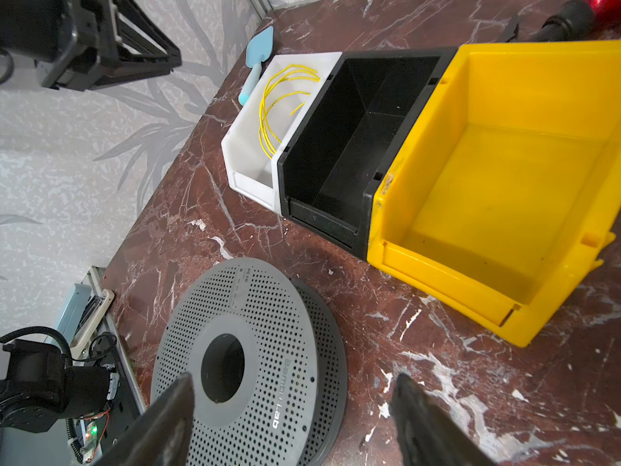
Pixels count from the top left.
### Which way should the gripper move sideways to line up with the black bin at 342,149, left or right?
Right.

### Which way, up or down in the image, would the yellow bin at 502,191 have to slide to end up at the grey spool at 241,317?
Down.

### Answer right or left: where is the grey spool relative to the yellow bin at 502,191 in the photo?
Left.

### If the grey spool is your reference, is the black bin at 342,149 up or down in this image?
Up.

